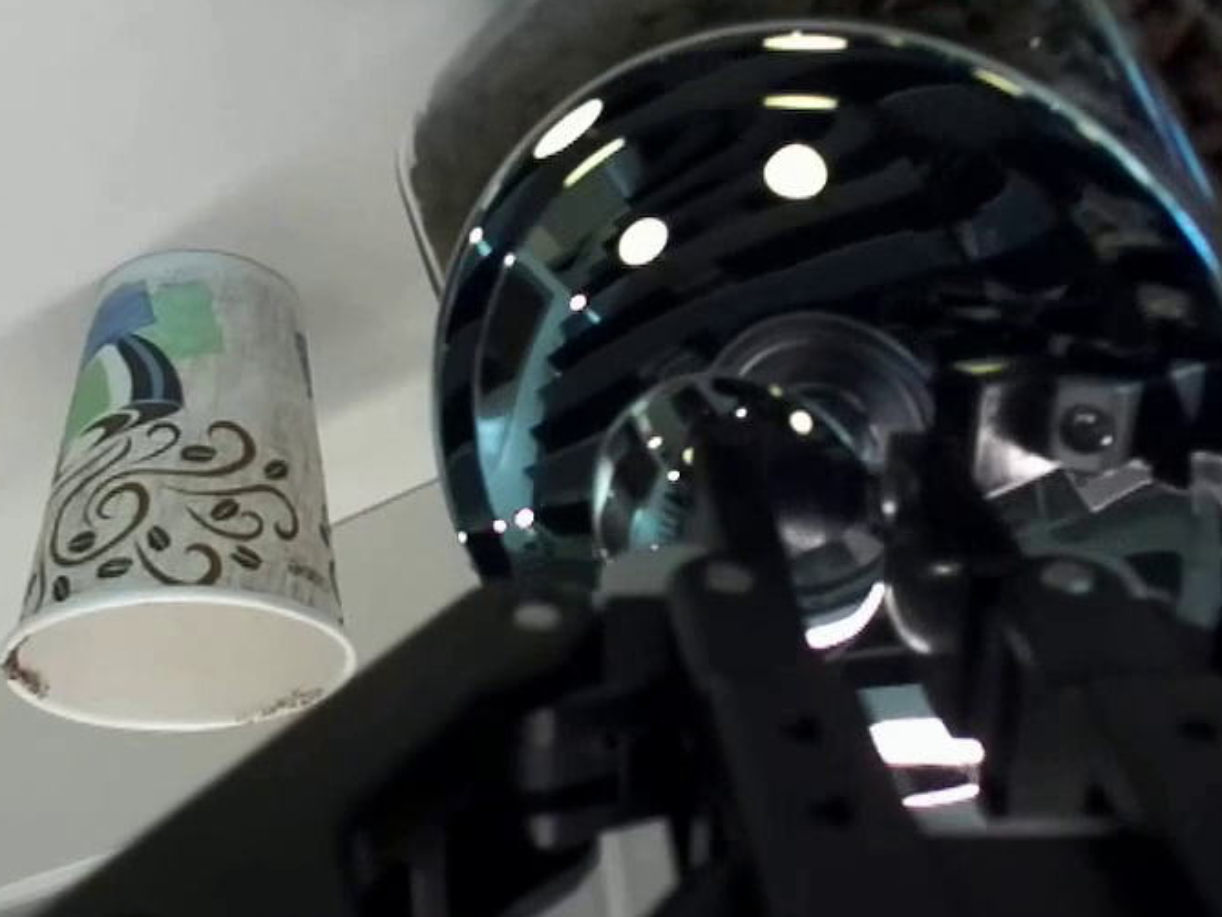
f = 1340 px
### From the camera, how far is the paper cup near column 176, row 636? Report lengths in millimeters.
Close to 369mm.

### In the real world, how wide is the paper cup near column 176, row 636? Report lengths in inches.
It's about 2.8in across.

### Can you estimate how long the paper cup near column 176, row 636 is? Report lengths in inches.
It measures roughly 5.2in.

